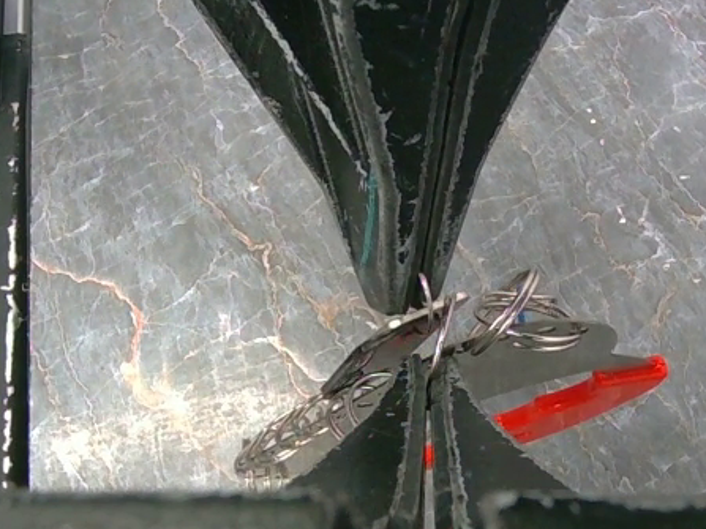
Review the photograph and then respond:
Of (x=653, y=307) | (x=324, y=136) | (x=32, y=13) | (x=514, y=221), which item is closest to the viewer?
(x=324, y=136)

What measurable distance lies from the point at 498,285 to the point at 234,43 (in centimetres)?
21.2

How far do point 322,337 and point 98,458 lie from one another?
0.107 metres

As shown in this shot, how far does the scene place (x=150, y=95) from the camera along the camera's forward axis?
1.257 ft

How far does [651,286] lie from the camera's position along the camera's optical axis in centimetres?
31.2

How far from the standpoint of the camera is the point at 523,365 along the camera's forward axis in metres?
0.157

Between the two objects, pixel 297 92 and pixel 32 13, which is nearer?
pixel 297 92

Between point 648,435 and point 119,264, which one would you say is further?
point 119,264

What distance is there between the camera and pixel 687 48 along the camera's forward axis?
371 millimetres

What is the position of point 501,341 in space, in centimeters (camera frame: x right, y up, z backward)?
(3.3, -1.7, -15.0)

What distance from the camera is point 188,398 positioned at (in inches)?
12.19

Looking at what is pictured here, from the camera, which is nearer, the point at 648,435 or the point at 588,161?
the point at 648,435

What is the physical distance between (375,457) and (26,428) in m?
0.267

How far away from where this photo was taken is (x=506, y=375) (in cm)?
15.7

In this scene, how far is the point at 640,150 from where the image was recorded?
1.130 ft

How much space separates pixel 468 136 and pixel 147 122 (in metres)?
0.297

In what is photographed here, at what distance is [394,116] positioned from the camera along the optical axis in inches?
4.00

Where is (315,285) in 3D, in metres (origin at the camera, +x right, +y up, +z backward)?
(-0.017, -0.010, -0.328)

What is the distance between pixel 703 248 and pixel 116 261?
11.23 inches

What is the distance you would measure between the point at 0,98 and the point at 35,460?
0.197 m

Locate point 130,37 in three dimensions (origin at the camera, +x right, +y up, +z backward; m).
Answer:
(-0.122, 0.126, -0.403)

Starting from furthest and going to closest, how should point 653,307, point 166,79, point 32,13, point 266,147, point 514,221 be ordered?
point 32,13
point 166,79
point 266,147
point 514,221
point 653,307

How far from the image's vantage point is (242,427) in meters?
0.301
